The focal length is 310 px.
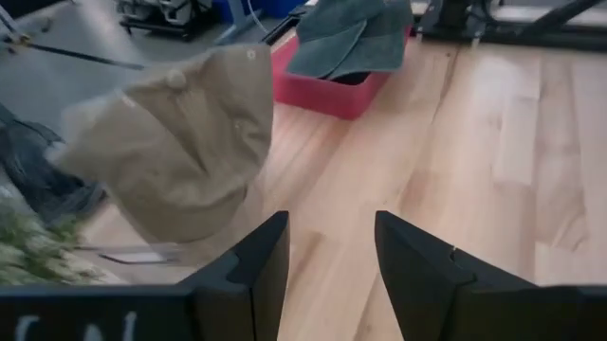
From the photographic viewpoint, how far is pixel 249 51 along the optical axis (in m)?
0.283

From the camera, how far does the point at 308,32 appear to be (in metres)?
0.511

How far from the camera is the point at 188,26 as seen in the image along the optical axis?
123.31 inches

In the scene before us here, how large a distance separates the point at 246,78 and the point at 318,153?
0.641ft

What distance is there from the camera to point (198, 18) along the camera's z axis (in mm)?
3197

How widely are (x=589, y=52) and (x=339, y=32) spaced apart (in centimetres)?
47.1

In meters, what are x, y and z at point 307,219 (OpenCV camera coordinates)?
(0.002, 0.057, 0.384)

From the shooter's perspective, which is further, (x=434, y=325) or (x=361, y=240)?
(x=361, y=240)

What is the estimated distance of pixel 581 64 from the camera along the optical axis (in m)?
0.538

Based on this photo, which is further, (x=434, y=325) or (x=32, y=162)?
(x=32, y=162)

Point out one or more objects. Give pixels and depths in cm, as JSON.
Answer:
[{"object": "grey-green hat", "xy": [351, 33], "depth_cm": 49.2}]

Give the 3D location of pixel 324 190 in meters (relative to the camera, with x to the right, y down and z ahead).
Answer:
(0.025, 0.023, 0.410)

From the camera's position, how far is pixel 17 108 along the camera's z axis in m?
2.552

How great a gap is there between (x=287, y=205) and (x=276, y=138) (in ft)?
0.438

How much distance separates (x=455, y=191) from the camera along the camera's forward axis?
38.4 centimetres

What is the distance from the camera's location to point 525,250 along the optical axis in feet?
1.064

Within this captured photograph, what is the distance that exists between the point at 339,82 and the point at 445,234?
27.6 centimetres

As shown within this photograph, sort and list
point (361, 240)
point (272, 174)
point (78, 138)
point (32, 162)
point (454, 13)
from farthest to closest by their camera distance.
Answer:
1. point (32, 162)
2. point (454, 13)
3. point (272, 174)
4. point (361, 240)
5. point (78, 138)
